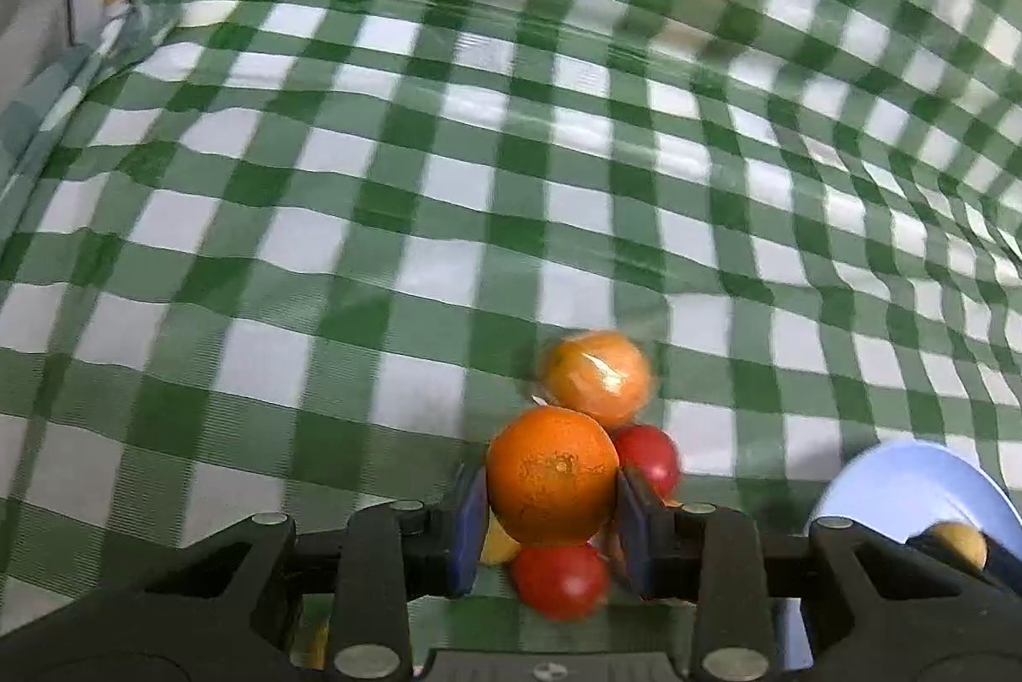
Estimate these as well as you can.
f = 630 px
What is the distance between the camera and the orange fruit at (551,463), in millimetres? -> 127 millimetres
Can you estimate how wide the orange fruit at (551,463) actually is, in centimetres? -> 2.8 centimetres
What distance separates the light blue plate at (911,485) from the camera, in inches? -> 10.6 inches
